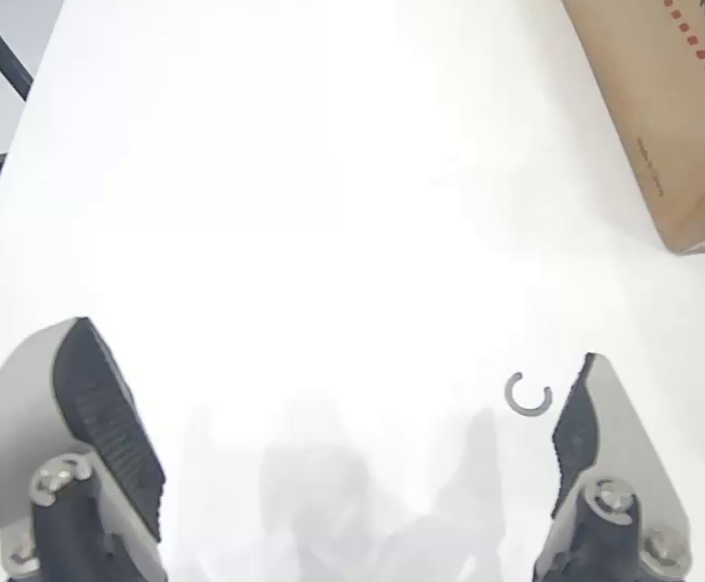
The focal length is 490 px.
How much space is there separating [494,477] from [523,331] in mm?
63

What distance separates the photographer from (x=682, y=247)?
21.4 centimetres

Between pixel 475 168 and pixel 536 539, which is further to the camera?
pixel 475 168

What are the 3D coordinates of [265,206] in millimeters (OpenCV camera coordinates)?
(-46, -44, 258)

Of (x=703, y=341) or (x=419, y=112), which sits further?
(x=419, y=112)

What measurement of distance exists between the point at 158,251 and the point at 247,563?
16.1 cm

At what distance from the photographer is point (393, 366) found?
0.668 ft

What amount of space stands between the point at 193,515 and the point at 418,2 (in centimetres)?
33.1

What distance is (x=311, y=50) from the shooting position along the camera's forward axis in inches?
12.57

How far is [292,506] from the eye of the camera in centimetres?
17.7

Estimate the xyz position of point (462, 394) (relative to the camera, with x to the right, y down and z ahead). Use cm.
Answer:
(4.5, 4.2, 19.4)

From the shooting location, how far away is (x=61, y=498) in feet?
0.24

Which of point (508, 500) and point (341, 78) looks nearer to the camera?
point (508, 500)

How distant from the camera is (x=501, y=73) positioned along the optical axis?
28.7cm

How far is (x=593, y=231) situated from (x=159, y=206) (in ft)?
0.73

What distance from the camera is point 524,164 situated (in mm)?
251

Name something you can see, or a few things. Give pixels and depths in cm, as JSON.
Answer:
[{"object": "small metal C-shaped clip", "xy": [530, 396], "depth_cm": 19.0}]

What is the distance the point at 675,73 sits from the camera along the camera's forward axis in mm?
202
